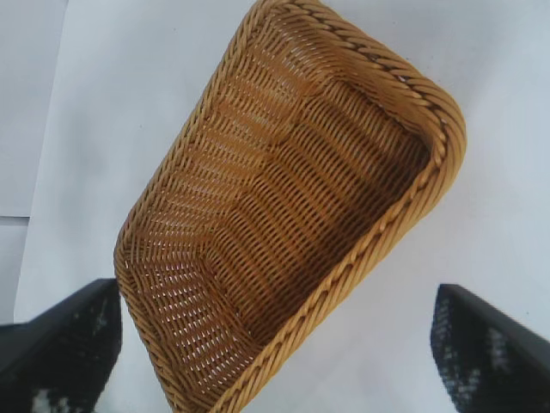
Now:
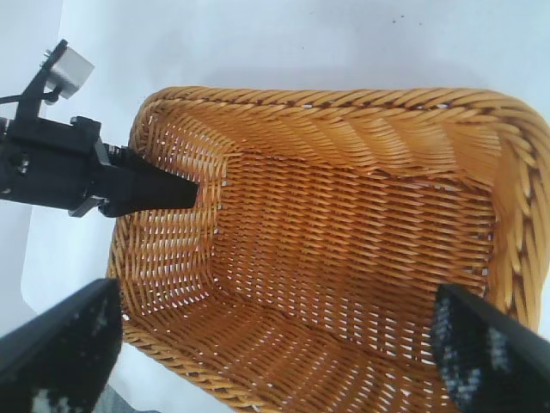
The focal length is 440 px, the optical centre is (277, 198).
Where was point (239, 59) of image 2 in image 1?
hidden
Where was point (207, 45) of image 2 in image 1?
hidden
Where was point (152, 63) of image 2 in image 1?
[169, 94]
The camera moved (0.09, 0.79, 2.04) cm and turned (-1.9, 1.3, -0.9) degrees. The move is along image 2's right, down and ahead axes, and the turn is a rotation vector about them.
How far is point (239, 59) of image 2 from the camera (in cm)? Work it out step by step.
Same point in image 1: hidden, so can't triangulate
Depth by eye ~ 38.6 cm
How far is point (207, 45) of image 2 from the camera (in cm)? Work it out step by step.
Same point in image 1: hidden, so can't triangulate
Depth by eye ~ 41.1 cm
